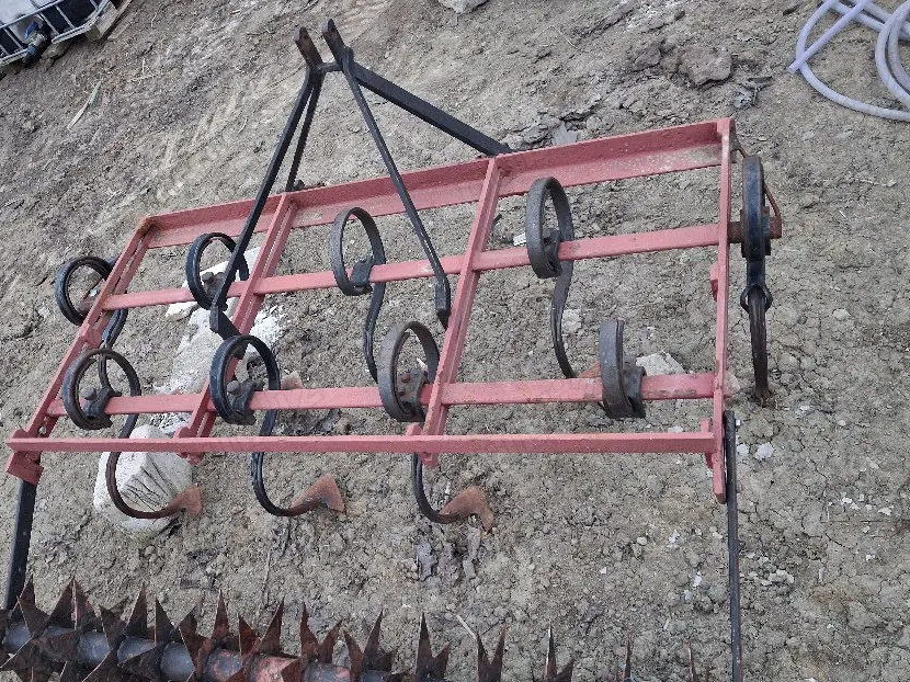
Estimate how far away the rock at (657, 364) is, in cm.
195.7
